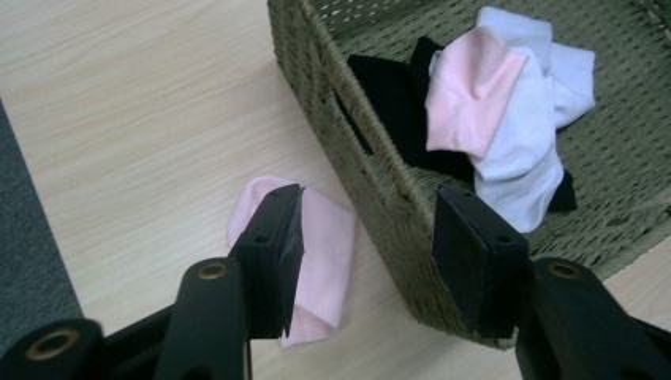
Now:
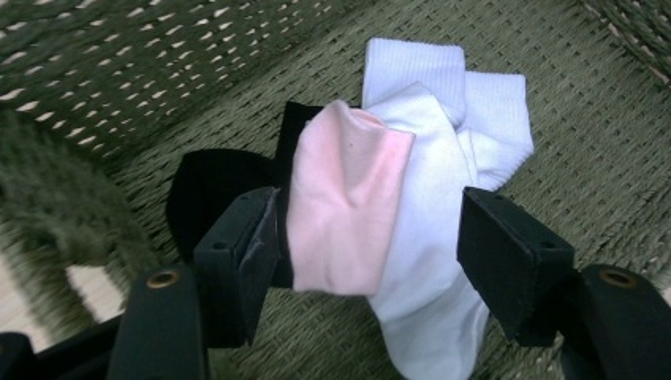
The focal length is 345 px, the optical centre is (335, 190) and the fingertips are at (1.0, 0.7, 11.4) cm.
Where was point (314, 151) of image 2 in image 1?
[453, 60]
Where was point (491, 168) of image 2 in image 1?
[565, 106]
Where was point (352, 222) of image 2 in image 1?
[474, 108]
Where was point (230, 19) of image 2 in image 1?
out of view
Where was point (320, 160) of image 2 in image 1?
[457, 67]
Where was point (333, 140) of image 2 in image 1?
[468, 53]
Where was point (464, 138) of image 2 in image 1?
[549, 80]
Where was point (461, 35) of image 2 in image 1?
[548, 18]
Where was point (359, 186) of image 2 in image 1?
[484, 84]
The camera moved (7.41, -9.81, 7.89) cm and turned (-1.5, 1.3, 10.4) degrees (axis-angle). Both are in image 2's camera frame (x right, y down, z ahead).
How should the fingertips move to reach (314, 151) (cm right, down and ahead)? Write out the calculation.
In image 1: (453, 60)
Lens distortion: small
With the camera's turn undone = (453, 60) rotated by (1.5, -1.3, -10.4) degrees = (419, 32)
Disparity in y = 32 - 151 = -119 px
Pixels from centre = 32 - 190 = -158 px
Depth = (focal length * move down - pixels from centre * move ahead) / disparity = (345 * (-9.81) - (-158) * 7.89) / (-119) = (-3384.45 - (-1246.62)) / (-119) = -2137.83 / (-119) = 18.0 cm
Right of the camera = (x - centre x) * depth / focal length = (314 - 335) * 18.0 / 345 = -1.1 cm
Down from the camera = (y - centre y) * depth / focal length = (151 - 190) * 18.0 / 345 = -2.0 cm
From the fingertips = (right, down, depth) - fingertips = (-1.1, -2.0, 18.0) - (1.0, 0.7, 11.4) = (-2.1, -2.7, 6.6) cm
Between the fingers? no
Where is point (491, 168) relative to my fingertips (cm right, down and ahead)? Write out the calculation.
In image 1: (565, 106)
Lens distortion: small
With the camera's turn undone = (565, 106) rotated by (1.5, -1.3, -10.4) degrees = (536, 58)
Disparity in y = 58 - 168 = -110 px
Pixels from centre = 58 - 190 = -132 px
Depth = (focal length * move down - pixels from centre * move ahead) / disparity = (345 * (-9.81) - (-132) * 7.89) / (-110) = (-3384.45 - (-1041.48)) / (-110) = -2342.97 / (-110) = 21.3 cm
Right of the camera = (x - centre x) * depth / focal length = (491 - 335) * 21.3 / 345 = 9.6 cm
Down from the camera = (y - centre y) * depth / focal length = (168 - 190) * 21.3 / 345 = -1.4 cm
From the fingertips = (right, down, depth) - fingertips = (9.6, -1.4, 21.3) - (1.0, 0.7, 11.4) = (8.6, -2.1, 9.9) cm
Between the fingers? no
